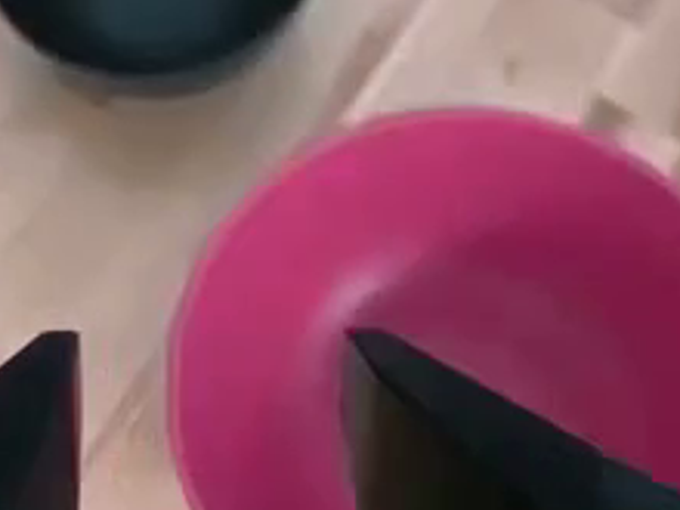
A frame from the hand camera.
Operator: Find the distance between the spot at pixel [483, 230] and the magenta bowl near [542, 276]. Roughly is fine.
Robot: 1in
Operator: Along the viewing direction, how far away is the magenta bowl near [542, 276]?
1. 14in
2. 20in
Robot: 1
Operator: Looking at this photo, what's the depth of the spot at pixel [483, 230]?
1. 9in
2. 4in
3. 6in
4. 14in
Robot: 4
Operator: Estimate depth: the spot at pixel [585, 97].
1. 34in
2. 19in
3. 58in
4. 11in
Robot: 2
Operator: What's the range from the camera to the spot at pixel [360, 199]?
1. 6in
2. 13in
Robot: 2
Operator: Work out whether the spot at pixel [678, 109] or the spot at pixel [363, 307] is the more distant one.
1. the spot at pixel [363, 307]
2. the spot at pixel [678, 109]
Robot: 2
